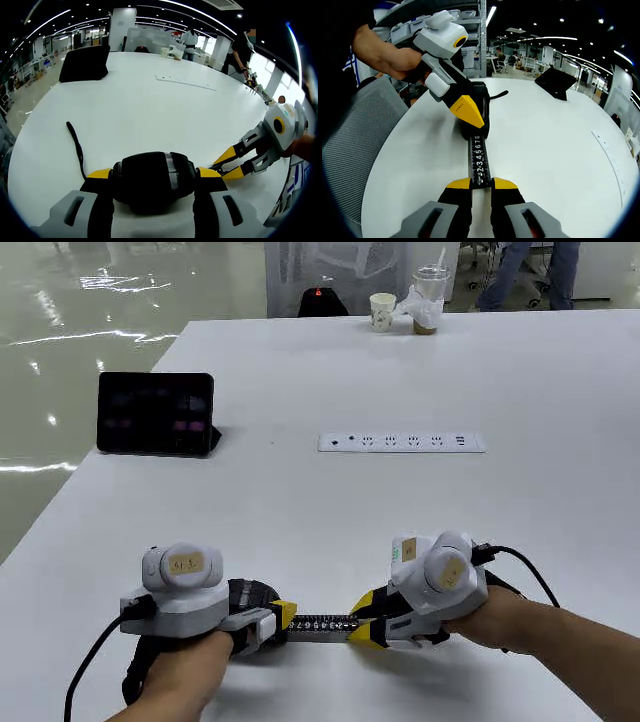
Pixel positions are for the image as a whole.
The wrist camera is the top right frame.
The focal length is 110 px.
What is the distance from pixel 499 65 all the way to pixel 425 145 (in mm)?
4218

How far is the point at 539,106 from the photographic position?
294mm

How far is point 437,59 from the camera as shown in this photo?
12.4 centimetres

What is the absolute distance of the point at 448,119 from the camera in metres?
0.238

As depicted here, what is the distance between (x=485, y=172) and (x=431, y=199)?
8.3 cm

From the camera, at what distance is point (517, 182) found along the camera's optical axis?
12.6 cm

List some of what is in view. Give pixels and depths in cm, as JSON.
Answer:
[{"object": "blade", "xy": [479, 158], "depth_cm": 13.2}]

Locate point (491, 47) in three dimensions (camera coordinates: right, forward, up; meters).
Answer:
(0.456, 4.211, 3.995)

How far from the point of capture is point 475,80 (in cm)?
50.6

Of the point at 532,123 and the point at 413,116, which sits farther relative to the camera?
the point at 413,116

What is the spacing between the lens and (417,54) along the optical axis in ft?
0.333

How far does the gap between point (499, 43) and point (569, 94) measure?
570.2cm

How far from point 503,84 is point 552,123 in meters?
0.284

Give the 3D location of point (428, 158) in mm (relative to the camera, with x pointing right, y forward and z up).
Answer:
(-90, 152, -54)

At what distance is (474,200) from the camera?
107 millimetres

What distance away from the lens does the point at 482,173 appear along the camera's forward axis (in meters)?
0.114

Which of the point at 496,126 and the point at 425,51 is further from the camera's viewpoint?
the point at 496,126
